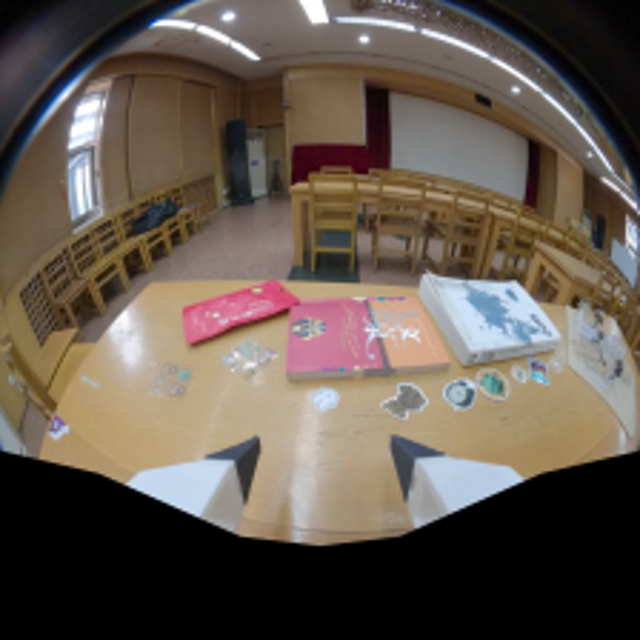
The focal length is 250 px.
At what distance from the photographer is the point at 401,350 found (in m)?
0.34

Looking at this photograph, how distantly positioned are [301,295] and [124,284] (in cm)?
260.5

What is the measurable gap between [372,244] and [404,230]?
33.3cm

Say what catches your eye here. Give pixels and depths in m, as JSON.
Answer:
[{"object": "faint sticker", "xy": [172, 378], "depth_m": 0.312}, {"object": "red folder", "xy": [238, 310], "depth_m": 0.423}, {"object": "white book", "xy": [490, 318], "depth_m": 0.365}, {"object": "small white sticker", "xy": [327, 401], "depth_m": 0.292}, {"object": "pale whitish sticker", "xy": [250, 358], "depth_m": 0.349}, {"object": "wooden table", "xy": [130, 430], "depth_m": 0.234}]

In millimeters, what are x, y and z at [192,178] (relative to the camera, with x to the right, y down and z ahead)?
(-2206, -2487, 3378)

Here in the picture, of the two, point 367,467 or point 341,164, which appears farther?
point 341,164

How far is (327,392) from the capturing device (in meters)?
0.30

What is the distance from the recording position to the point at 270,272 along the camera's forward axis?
2.18m

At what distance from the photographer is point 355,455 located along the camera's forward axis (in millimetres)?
234

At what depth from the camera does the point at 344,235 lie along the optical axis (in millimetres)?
2222

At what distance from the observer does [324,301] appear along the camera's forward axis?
434 mm

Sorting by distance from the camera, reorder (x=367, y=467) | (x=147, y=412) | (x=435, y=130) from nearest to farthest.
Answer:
(x=367, y=467)
(x=147, y=412)
(x=435, y=130)

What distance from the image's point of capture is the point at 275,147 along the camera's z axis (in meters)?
4.80

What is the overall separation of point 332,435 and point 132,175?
11.839 ft

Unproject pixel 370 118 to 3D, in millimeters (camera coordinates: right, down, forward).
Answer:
(1209, -4940, 4424)

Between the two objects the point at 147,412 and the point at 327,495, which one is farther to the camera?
the point at 147,412

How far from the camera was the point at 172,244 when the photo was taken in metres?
3.05

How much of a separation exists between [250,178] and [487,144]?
615.6cm
